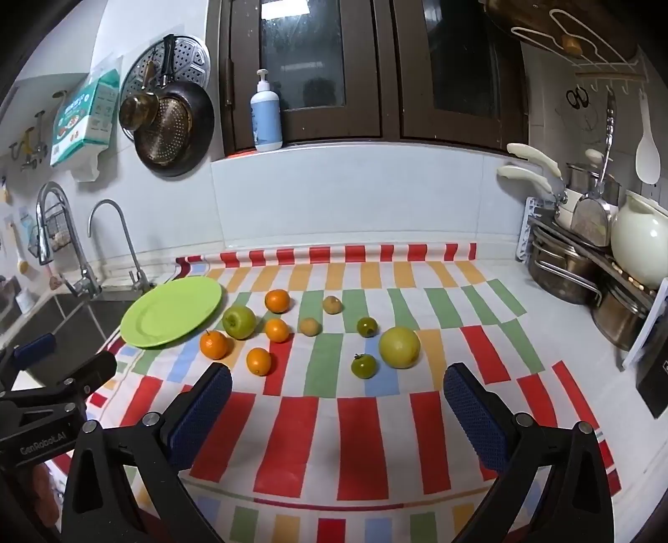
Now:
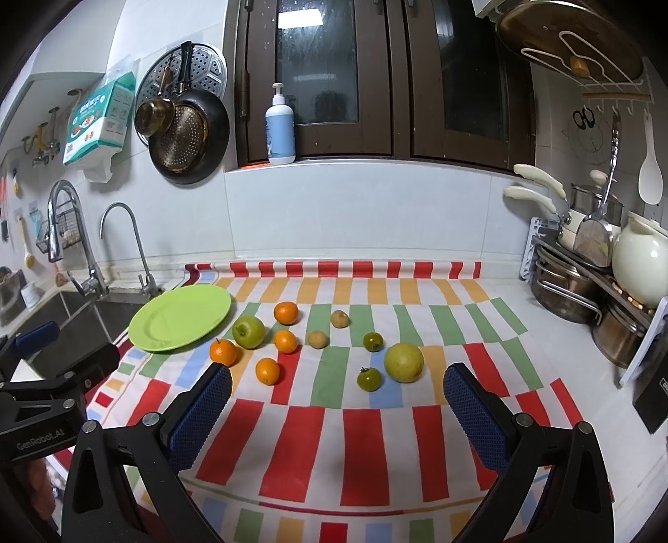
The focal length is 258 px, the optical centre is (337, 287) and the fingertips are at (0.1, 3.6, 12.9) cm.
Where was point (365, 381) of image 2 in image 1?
[359, 368]
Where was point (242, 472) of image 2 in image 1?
[236, 468]
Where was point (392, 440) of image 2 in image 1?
[390, 430]
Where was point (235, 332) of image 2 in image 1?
[225, 323]
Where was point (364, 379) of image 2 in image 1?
[359, 366]
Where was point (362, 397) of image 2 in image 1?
[357, 384]
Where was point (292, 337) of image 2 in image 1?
[283, 326]
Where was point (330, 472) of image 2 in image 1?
[326, 465]
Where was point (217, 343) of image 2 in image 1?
[207, 335]
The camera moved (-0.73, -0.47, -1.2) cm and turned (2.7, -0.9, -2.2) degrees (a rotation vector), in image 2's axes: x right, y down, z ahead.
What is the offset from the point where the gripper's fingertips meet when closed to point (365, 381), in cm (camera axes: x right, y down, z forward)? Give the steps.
Same point in image 1: (359, 368)
Lens distortion: small
Without the rotation = (359, 368) rotated by (-2.7, 0.9, 2.2) degrees = (360, 383)
Parallax in x = 360 - 365 = -5 px, too small to triangulate
Depth by eye: about 28.6 cm
Right of the camera: about 3.2 cm
Down from the camera: about 10.9 cm
Offset = (right, down, depth) - fingertips = (3.2, 10.9, 28.6) - (0.1, 3.6, 12.9) = (3.1, 7.3, 15.7) cm
Between the fingers? no
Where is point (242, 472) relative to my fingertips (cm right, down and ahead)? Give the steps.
Same point in image 1: (236, 468)
Lens distortion: too large to triangulate
Depth by eye: about 19.2 cm
Right of the camera: about -9.3 cm
Down from the camera: about 18.2 cm
Offset = (right, down, depth) - fingertips = (-9.3, 18.2, 19.2) - (0.1, 3.6, 12.9) = (-9.4, 14.6, 6.3) cm
Between the fingers? no
